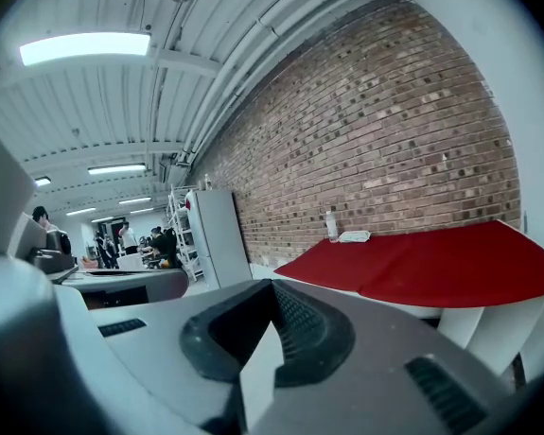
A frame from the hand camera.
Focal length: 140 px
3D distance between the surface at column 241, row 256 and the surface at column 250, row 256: 0.15m
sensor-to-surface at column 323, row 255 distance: 0.80m
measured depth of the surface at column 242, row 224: 2.05m
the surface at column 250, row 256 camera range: 2.10m
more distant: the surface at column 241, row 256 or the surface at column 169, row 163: the surface at column 169, row 163
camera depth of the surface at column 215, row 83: 1.13m
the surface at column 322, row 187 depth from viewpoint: 1.09m
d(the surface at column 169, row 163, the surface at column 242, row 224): 2.67m
